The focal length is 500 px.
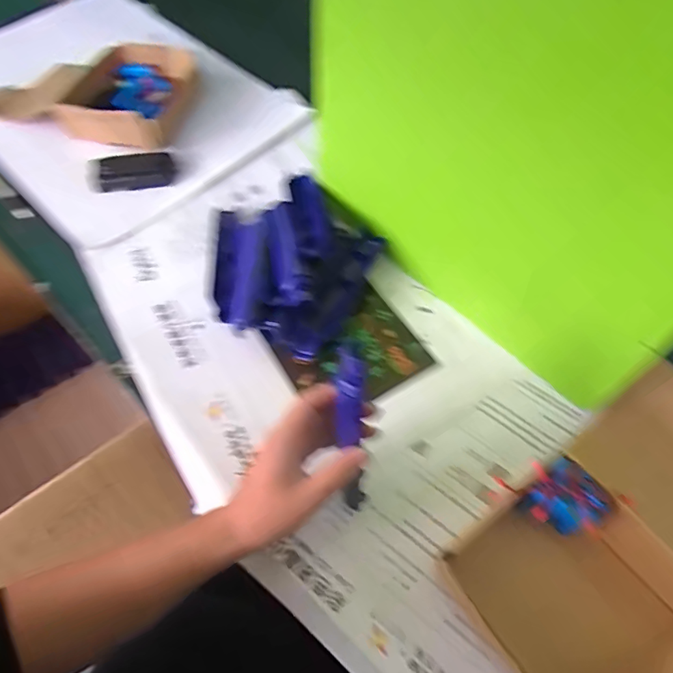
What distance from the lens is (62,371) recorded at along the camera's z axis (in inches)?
40.90

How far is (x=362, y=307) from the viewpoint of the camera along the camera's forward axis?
0.555 metres

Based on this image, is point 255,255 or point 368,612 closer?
point 368,612

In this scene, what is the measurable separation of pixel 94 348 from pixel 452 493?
41.5 centimetres

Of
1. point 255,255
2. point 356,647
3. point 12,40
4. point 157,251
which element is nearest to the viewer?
point 356,647

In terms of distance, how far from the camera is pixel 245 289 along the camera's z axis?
526 millimetres

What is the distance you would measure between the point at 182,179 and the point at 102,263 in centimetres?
16.8

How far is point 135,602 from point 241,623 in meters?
0.236

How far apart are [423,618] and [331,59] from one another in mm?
508

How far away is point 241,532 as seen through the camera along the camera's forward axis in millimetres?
369

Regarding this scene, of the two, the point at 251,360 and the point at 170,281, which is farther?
the point at 170,281

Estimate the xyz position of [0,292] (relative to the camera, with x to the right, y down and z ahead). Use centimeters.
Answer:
(-68.2, -8.9, 101.1)

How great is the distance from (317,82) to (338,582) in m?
0.480

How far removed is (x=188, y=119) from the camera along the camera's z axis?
0.699 meters

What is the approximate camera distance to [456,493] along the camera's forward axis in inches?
17.78

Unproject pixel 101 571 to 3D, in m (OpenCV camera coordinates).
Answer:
(-0.174, 0.174, 0.368)

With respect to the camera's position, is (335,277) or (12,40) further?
(12,40)

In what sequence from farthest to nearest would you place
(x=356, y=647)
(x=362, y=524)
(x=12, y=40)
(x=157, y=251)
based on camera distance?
(x=12, y=40) > (x=157, y=251) > (x=362, y=524) > (x=356, y=647)

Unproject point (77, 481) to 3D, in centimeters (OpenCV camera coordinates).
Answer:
(-32.2, 18.0, 61.6)

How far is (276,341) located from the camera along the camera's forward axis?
520 millimetres

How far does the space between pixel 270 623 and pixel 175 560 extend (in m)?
0.262

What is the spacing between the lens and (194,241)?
24.43 inches

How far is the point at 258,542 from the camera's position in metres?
0.368
